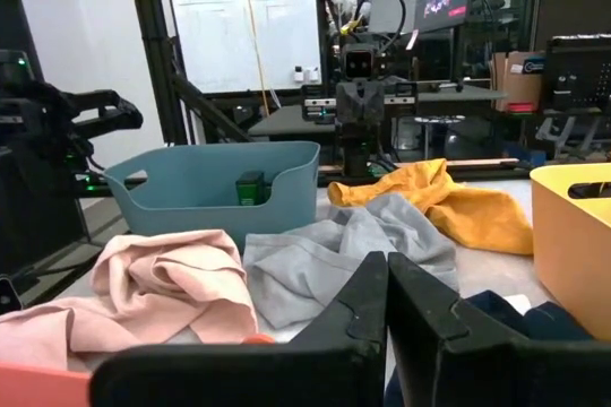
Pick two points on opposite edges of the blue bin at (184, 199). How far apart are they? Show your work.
Real size ~ 25.0 cm
Edge pixels: (118, 202), (316, 193)
Size in the image = sqrt((316 - 118)**2 + (202 - 193)**2) = 198 px
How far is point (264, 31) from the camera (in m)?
3.412
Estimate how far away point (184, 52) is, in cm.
343.1
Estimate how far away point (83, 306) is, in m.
0.339
